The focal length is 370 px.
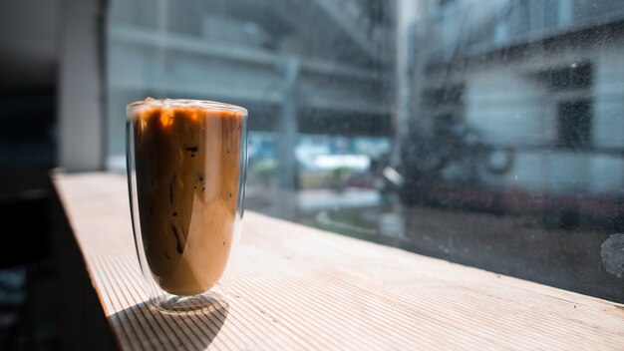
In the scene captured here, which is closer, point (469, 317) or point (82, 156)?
point (469, 317)

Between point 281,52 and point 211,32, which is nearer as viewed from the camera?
point 281,52

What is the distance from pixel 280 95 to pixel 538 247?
97 cm

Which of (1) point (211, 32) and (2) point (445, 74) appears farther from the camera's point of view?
(1) point (211, 32)

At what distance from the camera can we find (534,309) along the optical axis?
15.1 inches

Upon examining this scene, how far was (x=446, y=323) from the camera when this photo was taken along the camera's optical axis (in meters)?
0.35

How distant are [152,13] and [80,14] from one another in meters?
1.12

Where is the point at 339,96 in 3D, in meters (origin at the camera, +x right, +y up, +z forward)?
(0.07, 0.21, 0.98)

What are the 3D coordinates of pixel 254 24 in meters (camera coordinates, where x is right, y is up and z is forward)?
(-0.22, 0.57, 1.42)

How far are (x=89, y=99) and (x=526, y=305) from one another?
355 cm

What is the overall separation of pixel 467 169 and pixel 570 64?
0.79ft

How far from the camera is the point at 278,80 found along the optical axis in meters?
1.33

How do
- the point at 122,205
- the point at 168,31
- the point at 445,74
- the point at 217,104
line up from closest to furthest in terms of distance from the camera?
the point at 217,104, the point at 445,74, the point at 122,205, the point at 168,31

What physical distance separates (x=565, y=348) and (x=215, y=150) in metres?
0.34

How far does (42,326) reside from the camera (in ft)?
15.0

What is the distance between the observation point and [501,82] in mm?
594

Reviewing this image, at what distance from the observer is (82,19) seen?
3.01 metres

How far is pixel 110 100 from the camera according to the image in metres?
3.06

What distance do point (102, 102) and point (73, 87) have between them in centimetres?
24

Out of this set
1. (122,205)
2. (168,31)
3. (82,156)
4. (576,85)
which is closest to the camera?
(576,85)

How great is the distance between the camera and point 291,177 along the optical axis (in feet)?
4.40

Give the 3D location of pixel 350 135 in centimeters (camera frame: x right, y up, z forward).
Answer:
(10, 10, 96)

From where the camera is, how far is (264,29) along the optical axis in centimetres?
138
